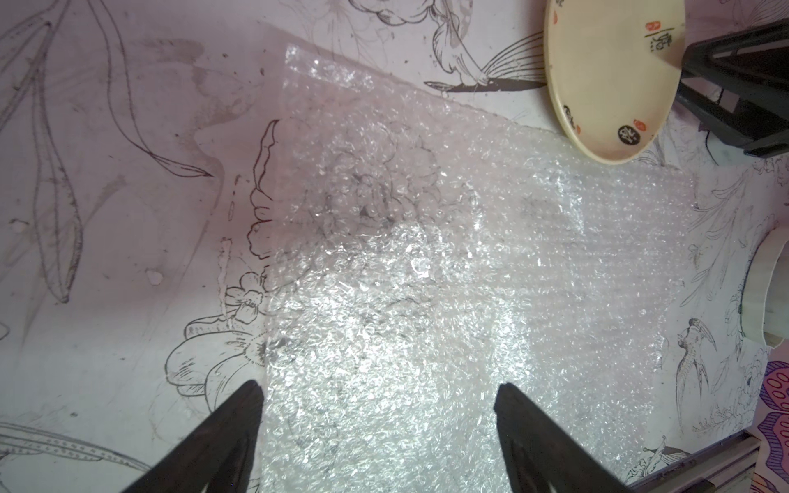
Input: right of the claw: the plate at (x=614, y=77)? True or false?
Output: true
Input: is the gripper right of the bubble wrap at (x=426, y=277)
True or false?
Output: false
Input: Would the plate at (x=614, y=77) remain out ahead of the end effector after it moves 40 cm forward? True or false?
Output: false
Input: Find the gripper-frame vertical offset from the pointing axis to the plate at (x=614, y=77).
Output: up by 9.8 cm
